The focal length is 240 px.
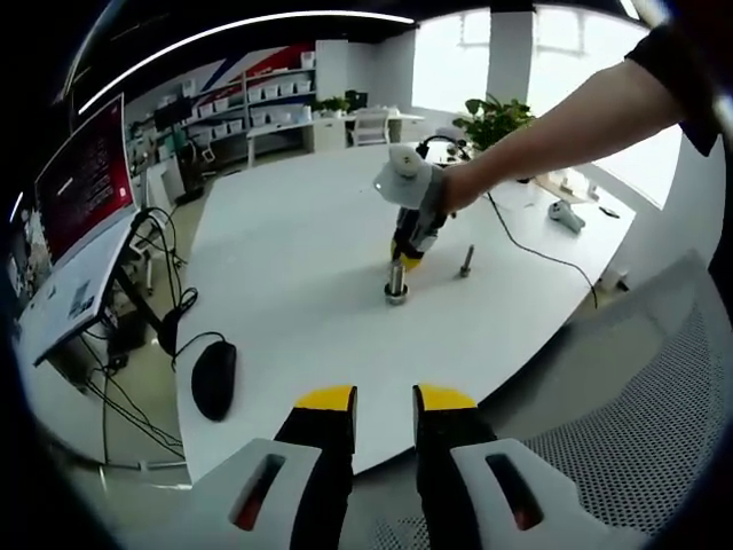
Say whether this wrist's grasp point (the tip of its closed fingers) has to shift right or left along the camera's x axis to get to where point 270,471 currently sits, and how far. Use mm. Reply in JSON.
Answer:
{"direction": "left", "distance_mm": 30}

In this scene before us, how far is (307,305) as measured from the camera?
0.361 m

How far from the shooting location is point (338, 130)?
183.1 centimetres

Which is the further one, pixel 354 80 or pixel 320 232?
pixel 354 80

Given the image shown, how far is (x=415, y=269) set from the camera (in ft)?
1.390

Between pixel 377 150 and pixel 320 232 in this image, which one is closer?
pixel 320 232

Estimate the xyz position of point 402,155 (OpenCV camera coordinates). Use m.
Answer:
(0.027, -0.141, 0.253)

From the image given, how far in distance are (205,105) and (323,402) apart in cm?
465.9

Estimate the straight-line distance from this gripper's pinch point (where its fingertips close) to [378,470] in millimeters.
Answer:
168

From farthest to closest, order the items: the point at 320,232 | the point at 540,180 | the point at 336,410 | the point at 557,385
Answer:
the point at 540,180 > the point at 320,232 > the point at 557,385 > the point at 336,410

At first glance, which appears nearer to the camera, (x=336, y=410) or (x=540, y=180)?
(x=336, y=410)

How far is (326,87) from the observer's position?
3.274 m

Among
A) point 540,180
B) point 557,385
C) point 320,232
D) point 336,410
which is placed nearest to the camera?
point 336,410

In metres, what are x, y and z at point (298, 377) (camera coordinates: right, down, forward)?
(-0.101, 0.124, 0.274)

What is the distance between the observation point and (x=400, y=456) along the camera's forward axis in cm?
20.9

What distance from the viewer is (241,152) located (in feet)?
10.507

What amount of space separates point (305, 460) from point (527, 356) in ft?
1.121

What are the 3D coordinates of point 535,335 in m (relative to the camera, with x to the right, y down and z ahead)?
(0.247, 0.089, 0.320)

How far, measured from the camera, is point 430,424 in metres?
0.076

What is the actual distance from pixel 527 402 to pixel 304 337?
0.318 m

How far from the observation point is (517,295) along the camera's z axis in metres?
0.381

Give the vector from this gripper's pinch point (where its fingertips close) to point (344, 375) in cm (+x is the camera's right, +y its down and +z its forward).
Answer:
(-4.1, 6.9, 15.6)

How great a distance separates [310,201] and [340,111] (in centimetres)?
176.8

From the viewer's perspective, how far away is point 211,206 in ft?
2.104

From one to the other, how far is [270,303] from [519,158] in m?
0.415

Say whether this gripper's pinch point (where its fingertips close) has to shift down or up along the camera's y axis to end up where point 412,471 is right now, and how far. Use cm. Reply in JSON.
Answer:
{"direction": "down", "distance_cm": 15.4}

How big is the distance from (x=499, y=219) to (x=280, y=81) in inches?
170.70
